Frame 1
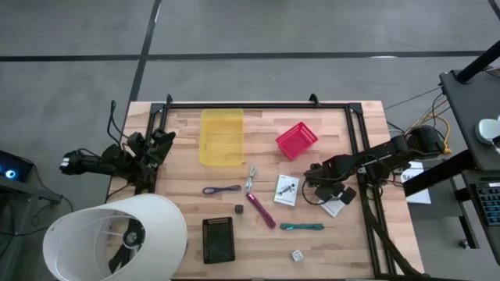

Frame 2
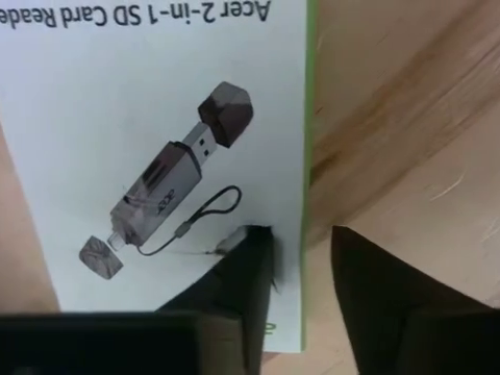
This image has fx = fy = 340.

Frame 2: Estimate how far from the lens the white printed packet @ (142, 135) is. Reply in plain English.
Measured from the camera, the white printed packet @ (142, 135) is 10.3cm away.
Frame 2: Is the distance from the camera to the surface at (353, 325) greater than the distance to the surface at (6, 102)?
No.
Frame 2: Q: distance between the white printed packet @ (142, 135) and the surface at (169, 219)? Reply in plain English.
The Euclidean distance from the white printed packet @ (142, 135) to the surface at (169, 219) measures 2.8cm.
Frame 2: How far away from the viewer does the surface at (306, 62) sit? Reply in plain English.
Along the camera's viewing axis, the surface at (306, 62) is 8.7cm out.
